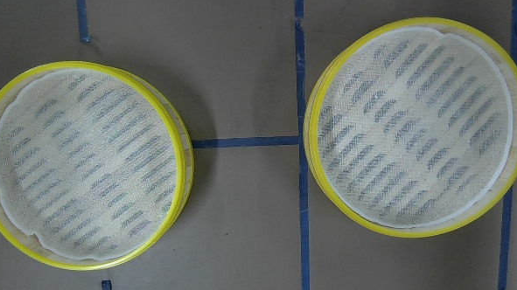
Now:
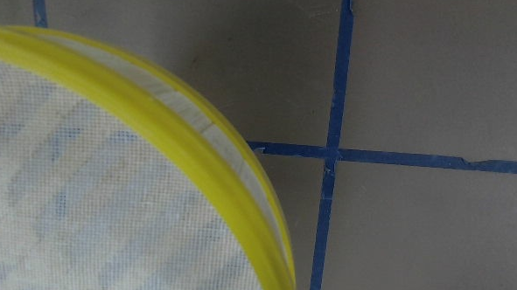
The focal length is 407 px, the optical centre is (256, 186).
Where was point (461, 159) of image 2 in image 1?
out of view
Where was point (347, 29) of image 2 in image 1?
[516, 45]
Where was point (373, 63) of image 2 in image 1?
out of view
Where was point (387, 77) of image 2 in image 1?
out of view
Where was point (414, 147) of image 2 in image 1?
out of view
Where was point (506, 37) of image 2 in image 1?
out of view
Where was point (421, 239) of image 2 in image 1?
out of view
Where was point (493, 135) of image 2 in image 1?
out of view
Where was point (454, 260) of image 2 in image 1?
out of view
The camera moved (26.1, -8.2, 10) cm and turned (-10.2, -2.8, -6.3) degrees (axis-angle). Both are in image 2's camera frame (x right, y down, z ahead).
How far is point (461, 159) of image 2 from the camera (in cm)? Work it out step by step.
In image 1: out of view, so can't triangulate
Estimated depth: about 32.1 cm
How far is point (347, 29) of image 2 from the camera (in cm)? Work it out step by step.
In image 1: (516, 45)
Lens distortion: small
Without the rotation = (516, 45) rotated by (10.2, 2.8, 6.3) degrees = (587, -14)
Parallax in x = 587 - 347 = 240 px
Pixels from centre = 587 - 256 = 331 px
Depth = (focal length * move right - pixels from centre * move ahead) / parallax = (407 * 26.1 - 331 * 10) / 240 = (10622.7 - 3310) / 240 = 7312.7 / 240 = 30.5 cm
